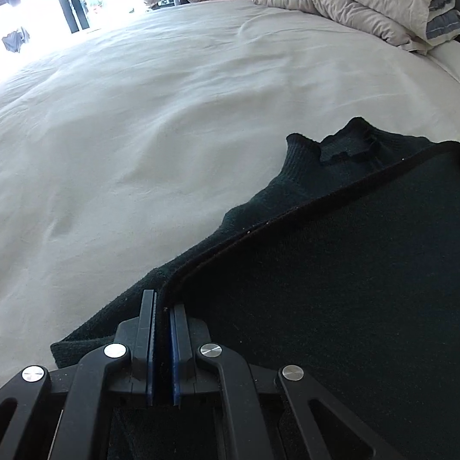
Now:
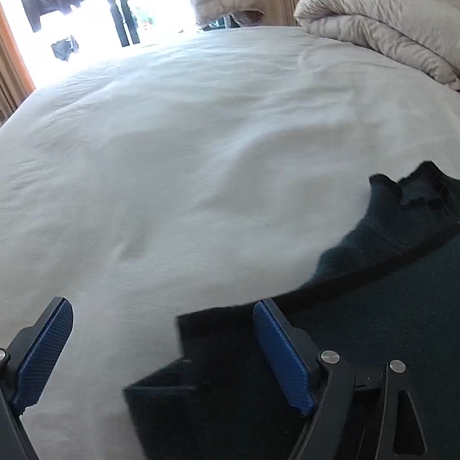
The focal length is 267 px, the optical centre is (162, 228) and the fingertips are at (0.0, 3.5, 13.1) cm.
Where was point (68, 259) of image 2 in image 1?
[12, 243]
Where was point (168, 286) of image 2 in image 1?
[89, 254]
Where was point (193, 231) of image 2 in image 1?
[113, 204]
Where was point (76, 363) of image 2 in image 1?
[21, 328]
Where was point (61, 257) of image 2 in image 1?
[6, 242]
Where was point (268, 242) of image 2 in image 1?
[179, 207]
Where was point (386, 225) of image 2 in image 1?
[301, 181]
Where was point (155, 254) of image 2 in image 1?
[80, 228]
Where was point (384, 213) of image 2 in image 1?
[300, 170]
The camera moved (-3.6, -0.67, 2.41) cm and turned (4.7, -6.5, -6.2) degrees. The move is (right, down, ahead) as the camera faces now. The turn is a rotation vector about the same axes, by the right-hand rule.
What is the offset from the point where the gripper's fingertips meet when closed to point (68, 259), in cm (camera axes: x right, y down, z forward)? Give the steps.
Same point in image 1: (12, 243)
Lens distortion: too large to triangulate
Depth by eye ~ 19.5 cm
Right of the camera ~ -7.2 cm
Down from the camera ~ 2.3 cm
Offset = (right, down, depth) - fingertips = (-7.2, 2.3, 19.5) - (0.0, 3.5, 13.1) = (-7.2, -1.2, 6.4) cm
Between the fingers? no
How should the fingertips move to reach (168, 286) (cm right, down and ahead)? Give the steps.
Same point in image 1: (89, 254)
Lens distortion: small
With the camera's turn undone = (89, 254) rotated by (-4.7, 6.5, 6.2) degrees = (117, 269)
Parallax in x = 117 - 168 = -51 px
Pixels from centre = 117 - 162 = -45 px
Depth = (focal length * move right - pixels from centre * move ahead) / parallax = (267 * (-3.6) - (-45) * 2.41) / (-51) = (-961.2 - (-108.45)) / (-51) = -852.75 / (-51) = 16.7 cm
Right of the camera = (x - centre x) * depth / focal length = (168 - 162) * 16.7 / 267 = 0.4 cm
Down from the camera = (y - centre y) * depth / focal length = (286 - 228) * 16.7 / 267 = 3.6 cm
Offset = (right, down, depth) - fingertips = (0.4, 3.6, 16.7) - (0.0, 3.5, 13.1) = (0.4, 0.1, 3.6) cm
Between the fingers? no
